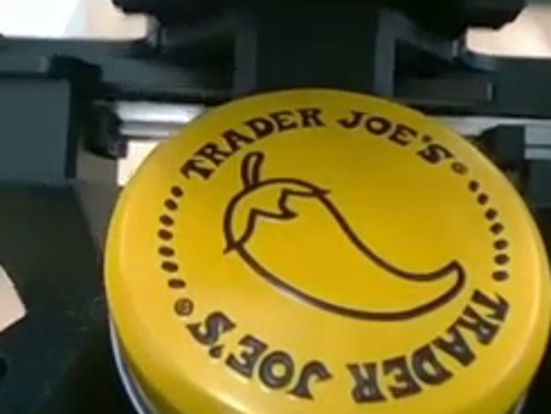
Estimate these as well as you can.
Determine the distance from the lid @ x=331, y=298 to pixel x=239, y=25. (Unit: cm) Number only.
4.6

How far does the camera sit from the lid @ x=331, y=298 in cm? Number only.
7.4

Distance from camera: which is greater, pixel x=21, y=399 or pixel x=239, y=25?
pixel x=239, y=25

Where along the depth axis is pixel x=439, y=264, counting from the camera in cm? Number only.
7.7

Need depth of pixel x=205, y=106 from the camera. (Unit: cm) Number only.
12.4

